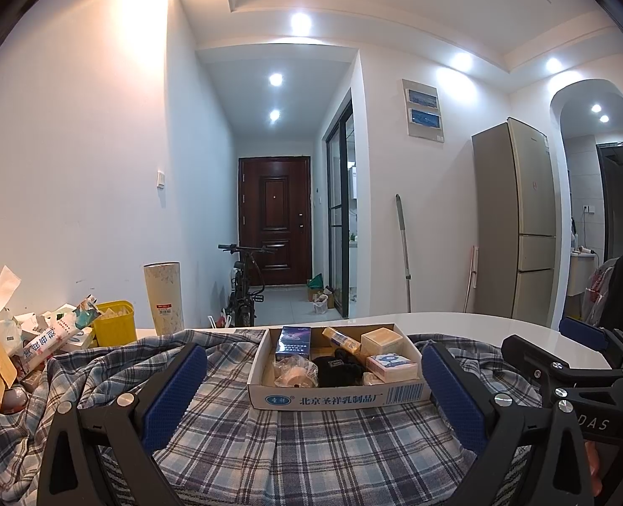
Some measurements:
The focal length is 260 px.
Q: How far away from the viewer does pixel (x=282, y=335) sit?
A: 16.2 in
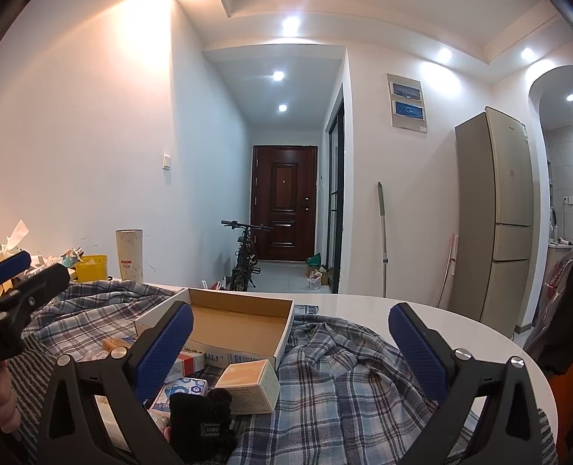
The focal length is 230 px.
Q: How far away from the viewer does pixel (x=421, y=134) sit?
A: 58.8 in
